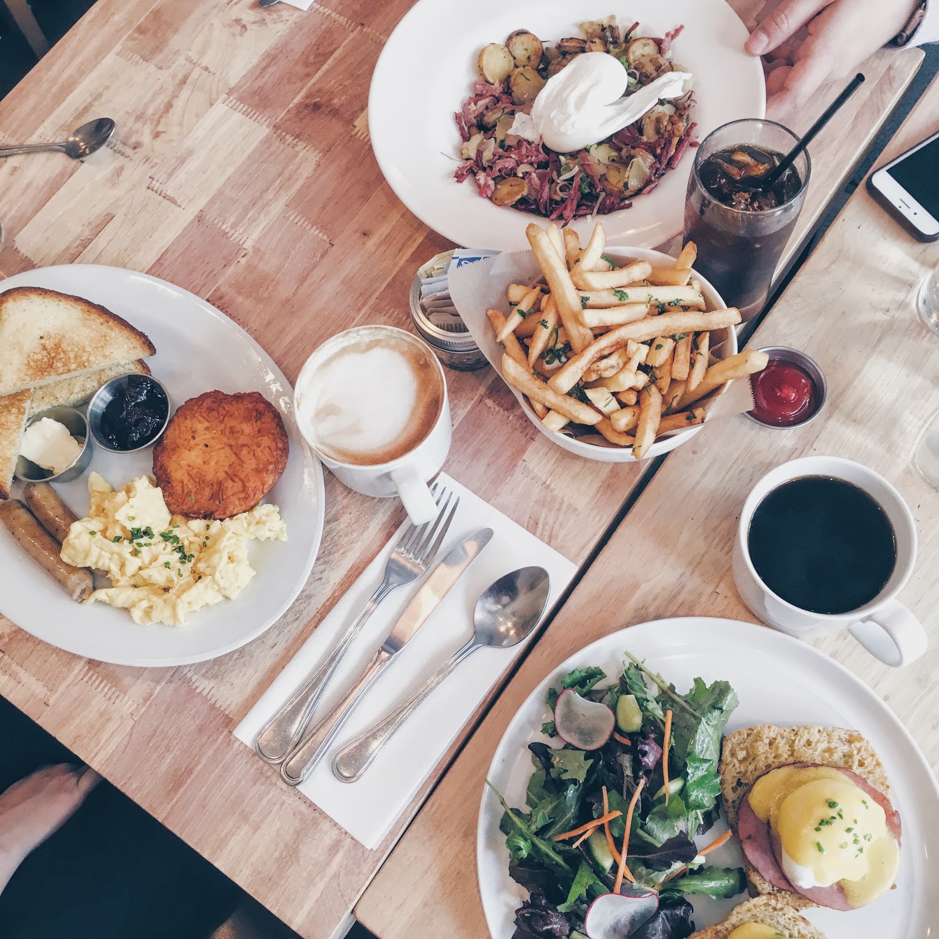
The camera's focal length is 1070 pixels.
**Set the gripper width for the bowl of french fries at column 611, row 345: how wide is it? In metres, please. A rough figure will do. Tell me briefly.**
Something like 0.16m.

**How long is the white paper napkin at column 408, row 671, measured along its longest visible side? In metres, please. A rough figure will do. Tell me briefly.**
Around 0.20m, longest side.

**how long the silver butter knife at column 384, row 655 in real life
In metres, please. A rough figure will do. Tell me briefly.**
Roughly 0.19m at its longest.

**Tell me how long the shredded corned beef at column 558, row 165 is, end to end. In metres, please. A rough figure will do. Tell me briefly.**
0.15m or so.

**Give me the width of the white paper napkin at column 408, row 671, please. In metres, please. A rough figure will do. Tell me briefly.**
Something like 0.10m.

